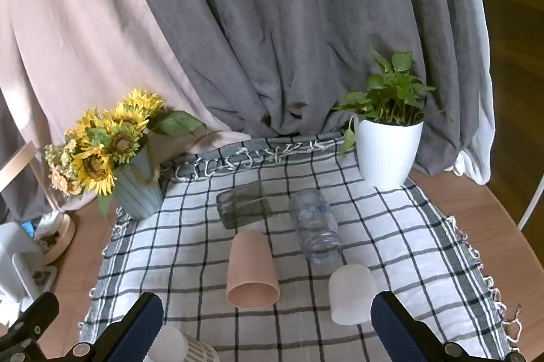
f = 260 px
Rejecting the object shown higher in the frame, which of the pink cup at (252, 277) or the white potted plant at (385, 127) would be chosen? the pink cup
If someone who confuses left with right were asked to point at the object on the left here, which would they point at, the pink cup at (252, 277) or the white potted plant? the white potted plant
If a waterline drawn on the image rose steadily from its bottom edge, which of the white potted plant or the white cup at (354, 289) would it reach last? the white potted plant
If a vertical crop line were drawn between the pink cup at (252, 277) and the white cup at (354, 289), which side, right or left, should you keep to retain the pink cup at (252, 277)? left
